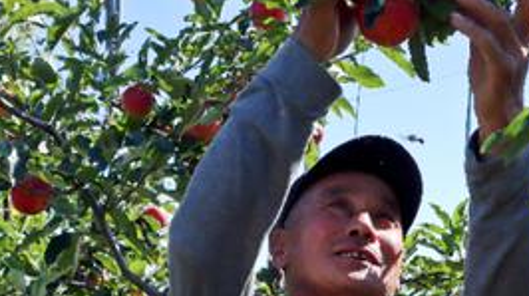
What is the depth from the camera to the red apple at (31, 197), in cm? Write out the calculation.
Opposite edges: (9, 193), (53, 193)
Actual size across the line of sight ≈ 9.3 cm
Size in the image = 53 - 9 = 44 px
Focal length ≈ 1130 px
Depth = focal length · actual size / size in the image = 1130 · 9.3 / 44 = 238.8 cm
